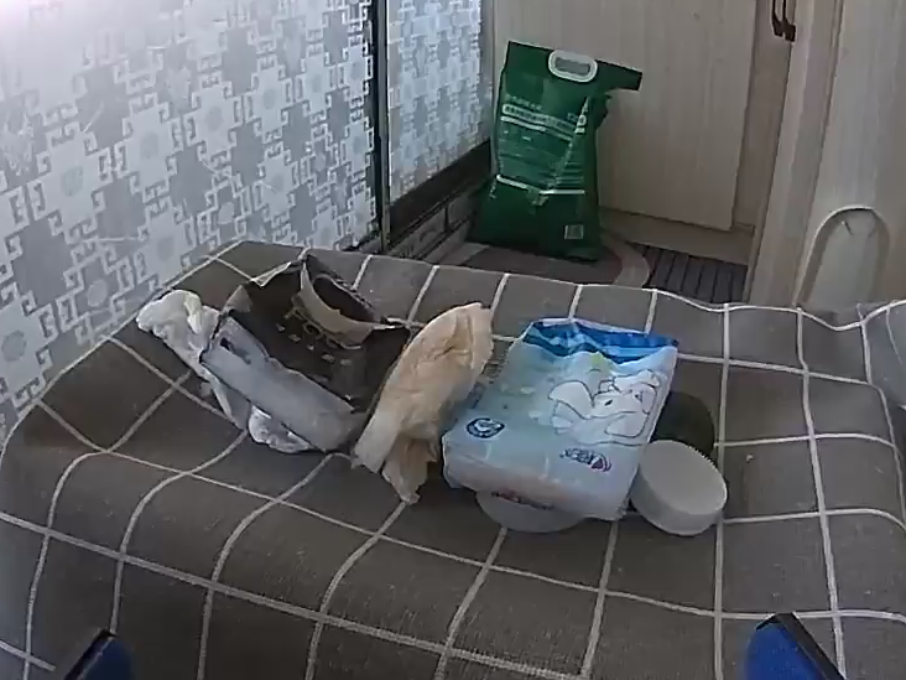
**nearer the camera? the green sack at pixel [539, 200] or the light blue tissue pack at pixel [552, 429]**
The light blue tissue pack.

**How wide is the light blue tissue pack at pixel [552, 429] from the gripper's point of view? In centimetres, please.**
Roughly 5.6 centimetres.

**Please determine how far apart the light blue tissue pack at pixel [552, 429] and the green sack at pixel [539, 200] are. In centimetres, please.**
Roughly 127.6 centimetres.

